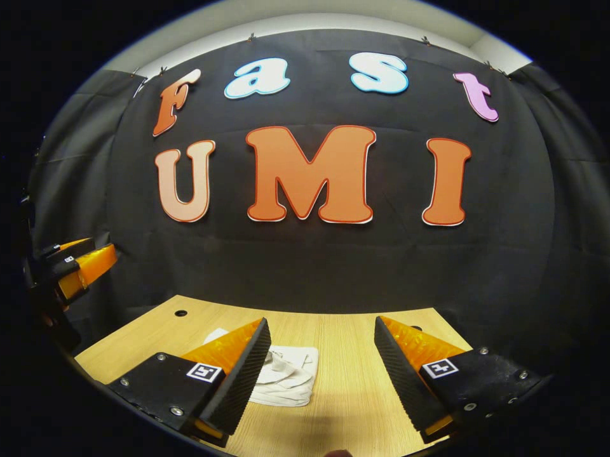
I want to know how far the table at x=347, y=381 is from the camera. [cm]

32.5

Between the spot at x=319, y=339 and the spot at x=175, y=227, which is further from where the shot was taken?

spot at x=175, y=227

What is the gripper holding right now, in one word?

Nothing

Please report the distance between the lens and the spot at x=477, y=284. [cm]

53.7

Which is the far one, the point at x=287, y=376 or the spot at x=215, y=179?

spot at x=215, y=179

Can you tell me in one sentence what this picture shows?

A fisheye view shows black and orange gripper fingers over a wooden table with a folded white cloth, in front of a black curtain with colourful letters spelling "Fast UMI".

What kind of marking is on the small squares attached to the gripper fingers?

They have black-and-white square patterns that look like tracking markers.

